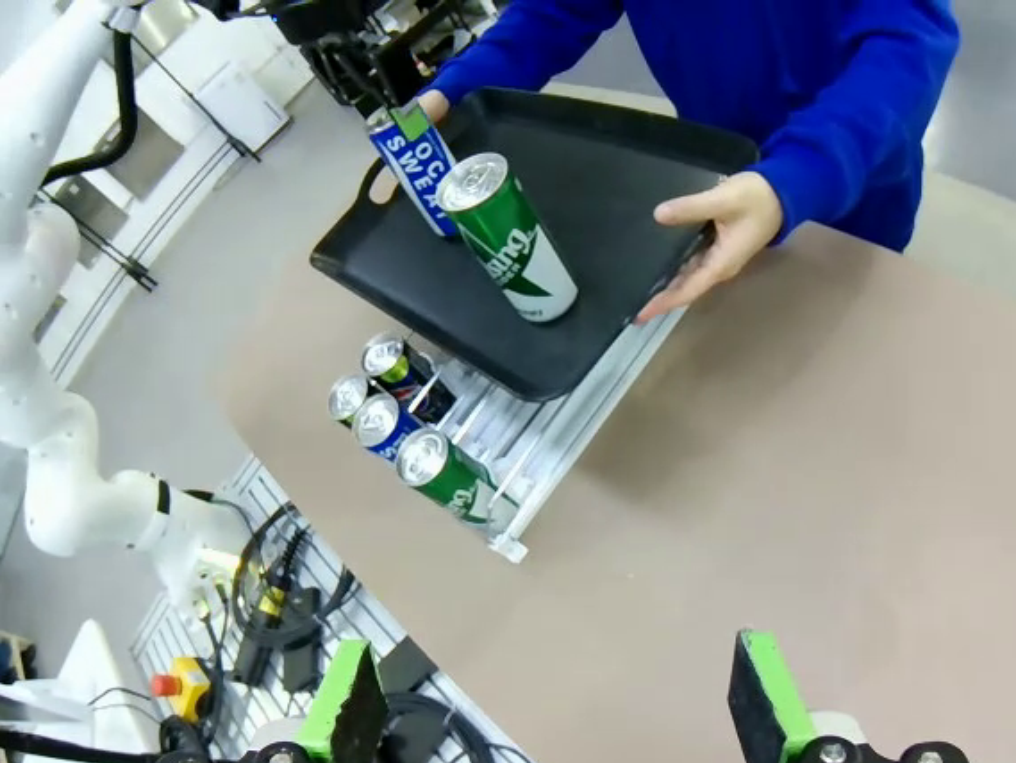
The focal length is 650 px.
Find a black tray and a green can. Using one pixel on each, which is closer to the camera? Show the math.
Black tray: at (595, 165), depth: about 58.5 cm
Green can: at (433, 465), depth: about 51.1 cm
Comparison: 51.1 < 58.5
Answer: green can
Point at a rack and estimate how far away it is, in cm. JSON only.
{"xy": [527, 442], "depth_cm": 65.1}
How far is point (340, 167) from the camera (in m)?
2.93
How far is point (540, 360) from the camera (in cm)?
52.5
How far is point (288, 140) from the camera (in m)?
3.41
